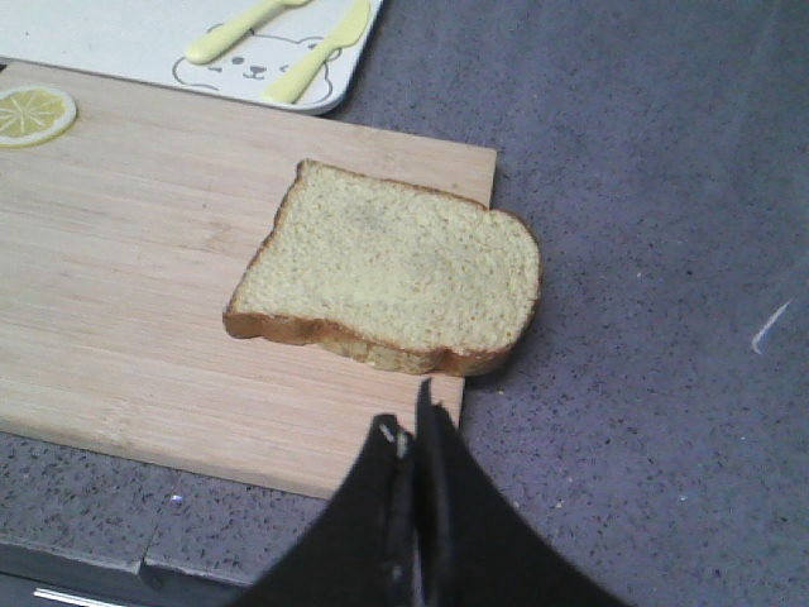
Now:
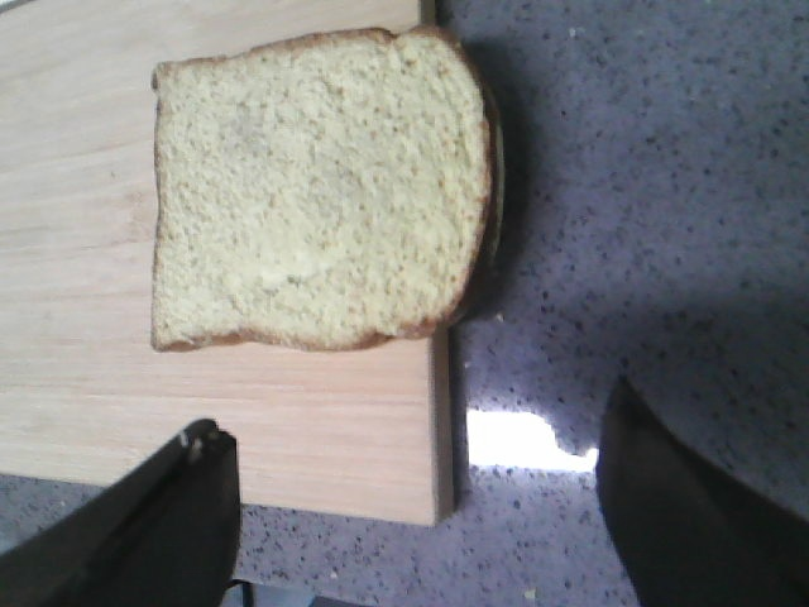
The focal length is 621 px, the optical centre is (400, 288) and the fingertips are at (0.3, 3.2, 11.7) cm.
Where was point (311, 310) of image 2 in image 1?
[394, 324]
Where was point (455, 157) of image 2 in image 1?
[518, 274]
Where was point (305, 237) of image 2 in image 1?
[401, 281]
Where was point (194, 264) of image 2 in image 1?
[293, 271]
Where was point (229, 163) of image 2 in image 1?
[348, 226]
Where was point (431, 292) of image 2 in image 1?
[492, 337]
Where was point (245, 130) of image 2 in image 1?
[367, 214]
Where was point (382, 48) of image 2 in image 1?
[480, 211]
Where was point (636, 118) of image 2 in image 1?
[598, 313]
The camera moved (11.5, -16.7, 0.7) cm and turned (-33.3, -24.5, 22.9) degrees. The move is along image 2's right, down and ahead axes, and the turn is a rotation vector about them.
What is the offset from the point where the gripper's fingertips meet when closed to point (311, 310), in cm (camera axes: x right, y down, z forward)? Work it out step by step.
In image 1: (394, 324)
Lens distortion: small
With the camera's turn undone = (394, 324) rotated by (33.3, 24.5, -22.9) degrees = (630, -149)
Parallax in y = -149 - 310 = -459 px
Pixels from centre = -149 - 288 = -437 px
Depth = (focal length * move down - pixels from centre * move ahead) / parallax = (621 * (-16.7) - (-437) * 0.7) / (-459) = (-10370.7 - (-305.9)) / (-459) = -10064.8 / (-459) = 21.9 cm
Right of the camera = (x - centre x) * depth / focal length = (311 - 400) * 21.9 / 621 = -3.1 cm
Down from the camera = (y - centre y) * depth / focal length = (310 - 288) * 21.9 / 621 = 0.8 cm
From the fingertips = (right, down, depth) - fingertips = (-3.1, 0.8, 21.9) - (0.3, 3.2, 11.7) = (-3.4, -2.4, 10.2) cm
If I closed now, would that point be between the fingertips? no
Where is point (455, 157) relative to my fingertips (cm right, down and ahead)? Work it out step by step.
In image 1: (518, 274)
Lens distortion: small
With the camera's turn undone = (518, 274) rotated by (33.3, 24.5, -22.9) degrees = (800, -342)
Parallax in y = -342 - 157 = -499 px
Pixels from centre = -342 - 288 = -630 px
Depth = (focal length * move down - pixels from centre * move ahead) / parallax = (621 * (-16.7) - (-630) * 0.7) / (-499) = (-10370.7 - (-441)) / (-499) = -9929.7 / (-499) = 19.9 cm
Right of the camera = (x - centre x) * depth / focal length = (455 - 400) * 19.9 / 621 = 1.8 cm
Down from the camera = (y - centre y) * depth / focal length = (157 - 288) * 19.9 / 621 = -4.2 cm
From the fingertips = (right, down, depth) - fingertips = (1.8, -4.2, 19.9) - (0.3, 3.2, 11.7) = (1.5, -7.4, 8.2) cm
If I closed now, would that point be between the fingertips? no
